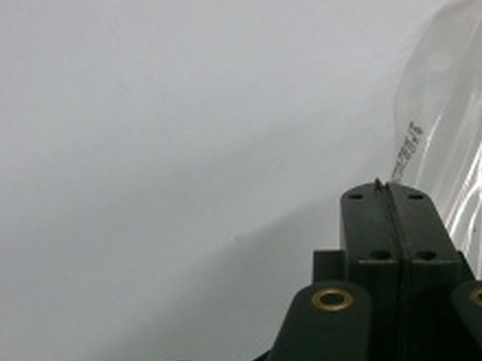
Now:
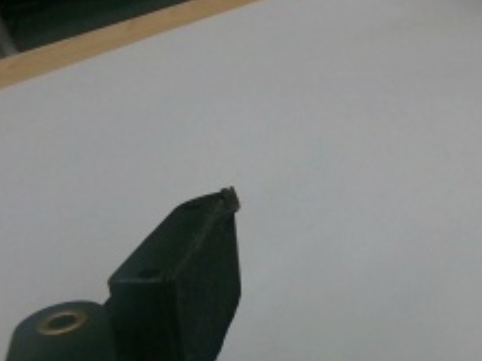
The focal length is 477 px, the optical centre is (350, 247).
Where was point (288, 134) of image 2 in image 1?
[246, 27]
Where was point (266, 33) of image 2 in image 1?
out of view
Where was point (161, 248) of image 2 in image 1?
on the gripper
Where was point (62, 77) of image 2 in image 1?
out of view
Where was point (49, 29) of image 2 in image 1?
out of view
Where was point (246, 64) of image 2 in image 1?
out of view
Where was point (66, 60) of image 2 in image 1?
out of view
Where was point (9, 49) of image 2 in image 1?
out of view
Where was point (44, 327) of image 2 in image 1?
on the gripper
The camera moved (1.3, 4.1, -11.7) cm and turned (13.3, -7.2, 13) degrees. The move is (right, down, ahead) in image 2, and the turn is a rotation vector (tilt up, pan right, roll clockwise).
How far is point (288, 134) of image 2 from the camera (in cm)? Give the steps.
Match in image 1: (246, 27)
Lens distortion: small
With the camera's turn undone = (246, 27) rotated by (-13.3, 7.2, -13) degrees = (282, 172)
Disparity in y = 172 - 134 = 38 px
Pixels from centre = 172 - 247 = -75 px
Depth = (focal length * move down - pixels from centre * move ahead) / disparity = (477 * 4.1 - (-75) * (-11.7)) / 38 = (1955.7 - 877.5) / 38 = 1078.2 / 38 = 28.4 cm
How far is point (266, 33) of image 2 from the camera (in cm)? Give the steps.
Match in image 1: out of view, so can't triangulate
Depth ≈ 35.4 cm
